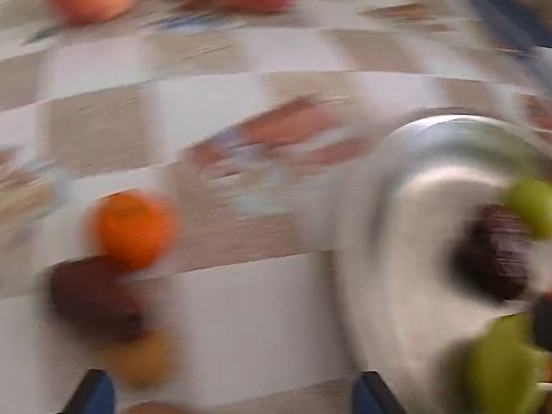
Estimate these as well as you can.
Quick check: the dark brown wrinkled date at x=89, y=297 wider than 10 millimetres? yes
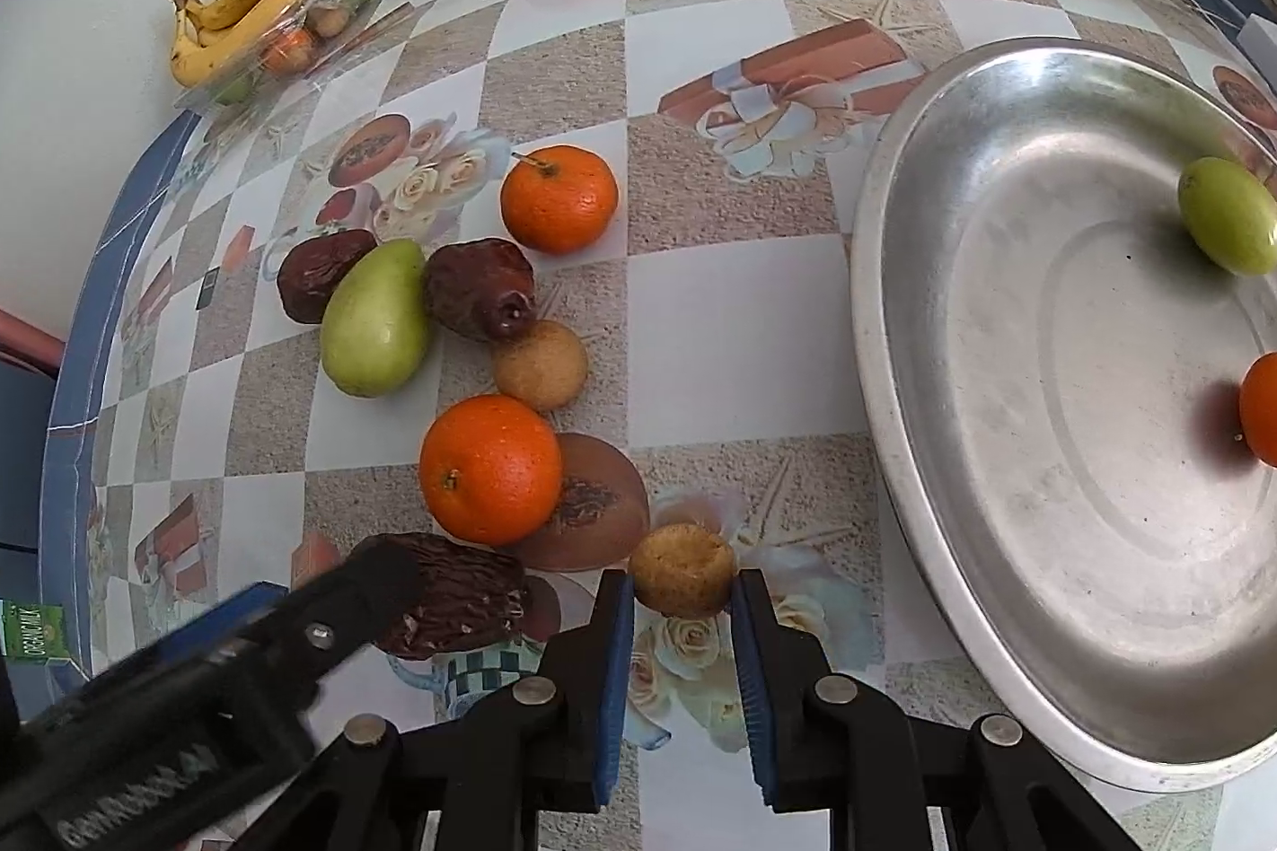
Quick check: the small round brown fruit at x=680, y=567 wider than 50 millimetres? no
